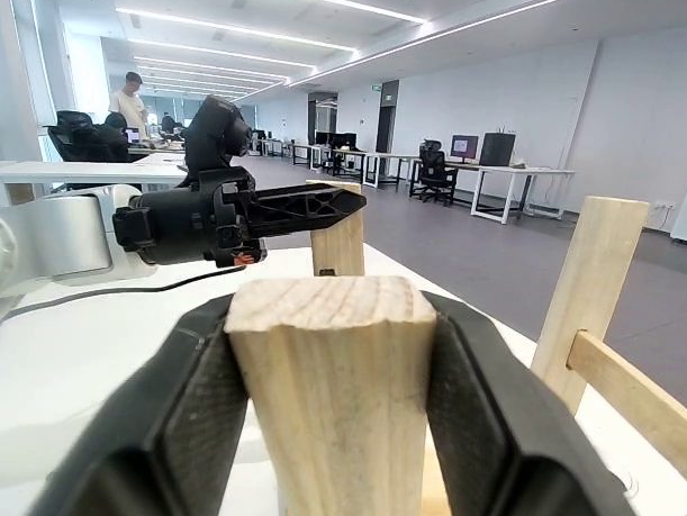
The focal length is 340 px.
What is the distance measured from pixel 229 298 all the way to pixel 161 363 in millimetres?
25

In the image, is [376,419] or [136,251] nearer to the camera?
[376,419]

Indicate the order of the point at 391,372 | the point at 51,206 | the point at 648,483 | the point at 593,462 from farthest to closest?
the point at 648,483 → the point at 51,206 → the point at 391,372 → the point at 593,462

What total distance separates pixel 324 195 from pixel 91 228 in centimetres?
14.2

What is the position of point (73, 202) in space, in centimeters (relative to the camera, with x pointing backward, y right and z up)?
(-20.3, -16.0, 3.3)

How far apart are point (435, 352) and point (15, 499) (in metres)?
0.338

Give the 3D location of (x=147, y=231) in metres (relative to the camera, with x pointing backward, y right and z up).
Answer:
(-0.203, -0.116, 0.016)

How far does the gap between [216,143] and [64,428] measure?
292mm

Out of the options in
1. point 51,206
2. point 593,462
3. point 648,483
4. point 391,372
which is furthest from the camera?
point 648,483

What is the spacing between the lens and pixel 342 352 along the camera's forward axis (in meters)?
0.073

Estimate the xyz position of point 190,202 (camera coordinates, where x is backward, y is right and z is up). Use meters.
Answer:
(-0.210, -0.094, 0.033)

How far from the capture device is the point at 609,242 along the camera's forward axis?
219 mm

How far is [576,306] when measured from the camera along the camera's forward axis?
9.16 inches

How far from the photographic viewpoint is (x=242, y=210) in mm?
211

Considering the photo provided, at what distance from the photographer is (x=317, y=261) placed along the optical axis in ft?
0.754

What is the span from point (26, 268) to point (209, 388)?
215mm

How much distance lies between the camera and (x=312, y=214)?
0.707ft

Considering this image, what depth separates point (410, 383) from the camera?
3.12 inches

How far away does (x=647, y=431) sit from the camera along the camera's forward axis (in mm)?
186

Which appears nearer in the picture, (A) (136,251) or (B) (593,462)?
(B) (593,462)

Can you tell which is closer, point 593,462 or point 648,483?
point 593,462

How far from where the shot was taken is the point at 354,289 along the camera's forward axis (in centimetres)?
8.3

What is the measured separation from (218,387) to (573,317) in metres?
0.250
